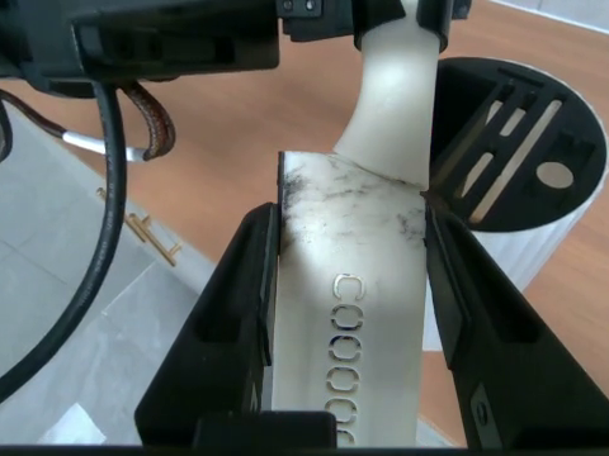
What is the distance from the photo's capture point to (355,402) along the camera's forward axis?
0.433 ft

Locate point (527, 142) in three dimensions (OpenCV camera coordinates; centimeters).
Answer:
(13.7, -5.3, 24.9)

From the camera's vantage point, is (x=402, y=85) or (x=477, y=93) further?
(x=477, y=93)

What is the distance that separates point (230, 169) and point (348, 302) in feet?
1.47

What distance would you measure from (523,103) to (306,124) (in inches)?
13.86

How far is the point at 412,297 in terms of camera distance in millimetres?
131

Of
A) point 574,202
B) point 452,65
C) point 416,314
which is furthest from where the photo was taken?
point 452,65

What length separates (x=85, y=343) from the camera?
137.0 cm

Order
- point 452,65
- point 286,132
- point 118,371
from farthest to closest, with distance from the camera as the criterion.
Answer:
point 118,371 > point 286,132 > point 452,65

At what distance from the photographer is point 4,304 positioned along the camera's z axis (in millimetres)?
1075

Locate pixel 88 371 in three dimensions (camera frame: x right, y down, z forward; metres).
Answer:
(-0.682, 0.455, 1.322)

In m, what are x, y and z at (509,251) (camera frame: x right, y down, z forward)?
(0.112, 0.013, 0.220)

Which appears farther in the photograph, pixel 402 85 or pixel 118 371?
pixel 118 371

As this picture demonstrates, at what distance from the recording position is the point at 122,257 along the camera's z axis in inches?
50.10

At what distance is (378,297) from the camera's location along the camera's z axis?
0.13 m

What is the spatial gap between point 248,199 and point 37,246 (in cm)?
78.9

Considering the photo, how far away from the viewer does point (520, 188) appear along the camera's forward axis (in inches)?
9.18

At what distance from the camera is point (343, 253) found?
132 mm

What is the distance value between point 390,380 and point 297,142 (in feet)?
1.52

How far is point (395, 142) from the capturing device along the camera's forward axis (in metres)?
0.14

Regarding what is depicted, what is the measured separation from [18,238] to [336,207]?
3.604 ft

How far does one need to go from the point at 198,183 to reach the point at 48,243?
28.42 inches

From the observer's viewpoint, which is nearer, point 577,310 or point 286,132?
point 577,310
